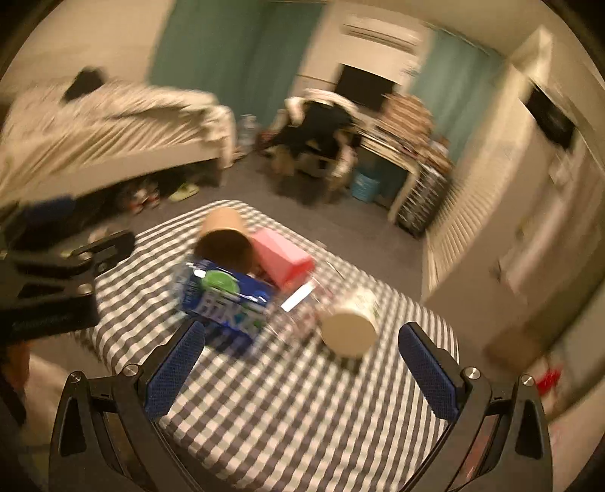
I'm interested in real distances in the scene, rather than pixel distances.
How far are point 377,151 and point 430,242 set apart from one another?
1006mm

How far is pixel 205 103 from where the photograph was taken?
109.7 centimetres

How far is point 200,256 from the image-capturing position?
0.988 feet

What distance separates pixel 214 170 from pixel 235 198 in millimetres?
320

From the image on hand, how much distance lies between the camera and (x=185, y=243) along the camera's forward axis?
1.131ft

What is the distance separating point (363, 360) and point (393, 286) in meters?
1.247

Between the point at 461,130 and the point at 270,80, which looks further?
the point at 270,80

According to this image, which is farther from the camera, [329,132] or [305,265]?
[329,132]

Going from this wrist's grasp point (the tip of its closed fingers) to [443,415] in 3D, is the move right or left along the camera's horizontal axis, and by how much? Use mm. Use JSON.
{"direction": "right", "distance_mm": 49}

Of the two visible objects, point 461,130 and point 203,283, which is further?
point 461,130

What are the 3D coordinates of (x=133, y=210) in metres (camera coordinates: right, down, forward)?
(-0.972, -0.251, 1.070)

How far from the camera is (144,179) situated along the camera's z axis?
1153mm

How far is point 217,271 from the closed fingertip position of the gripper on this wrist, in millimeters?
144

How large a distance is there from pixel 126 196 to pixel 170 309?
4.083 feet

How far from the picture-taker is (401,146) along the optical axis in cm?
198.5

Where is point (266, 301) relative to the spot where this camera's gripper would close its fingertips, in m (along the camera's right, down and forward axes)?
(-0.038, 0.012, 0.106)

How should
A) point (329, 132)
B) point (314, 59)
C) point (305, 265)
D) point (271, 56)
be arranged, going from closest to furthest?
1. point (305, 265)
2. point (329, 132)
3. point (314, 59)
4. point (271, 56)

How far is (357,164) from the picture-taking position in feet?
8.315

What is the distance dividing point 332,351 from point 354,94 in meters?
2.823

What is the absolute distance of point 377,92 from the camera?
6.829 ft

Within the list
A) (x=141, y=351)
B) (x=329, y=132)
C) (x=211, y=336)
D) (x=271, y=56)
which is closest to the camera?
(x=141, y=351)

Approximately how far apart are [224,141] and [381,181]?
177.9 cm

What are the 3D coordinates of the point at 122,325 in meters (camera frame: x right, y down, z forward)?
(-0.206, 0.082, 0.199)

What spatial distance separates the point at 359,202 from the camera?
2445 mm

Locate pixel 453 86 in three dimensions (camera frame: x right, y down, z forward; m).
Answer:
(1.670, -1.838, 1.650)

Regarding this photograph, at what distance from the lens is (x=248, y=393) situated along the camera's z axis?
20.5 cm

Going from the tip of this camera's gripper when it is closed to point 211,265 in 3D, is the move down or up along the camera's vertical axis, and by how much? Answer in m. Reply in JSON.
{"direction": "up", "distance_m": 0.023}
